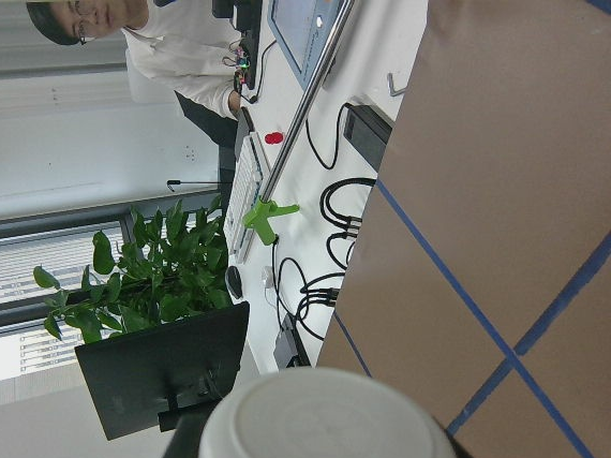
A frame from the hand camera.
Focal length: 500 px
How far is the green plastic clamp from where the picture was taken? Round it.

It's about 37 inches away.

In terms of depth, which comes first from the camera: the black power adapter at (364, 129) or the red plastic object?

The black power adapter is closer to the camera.

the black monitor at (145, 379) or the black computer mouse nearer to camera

The black monitor is closer.

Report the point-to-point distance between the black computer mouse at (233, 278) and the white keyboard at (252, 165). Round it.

~20 inches

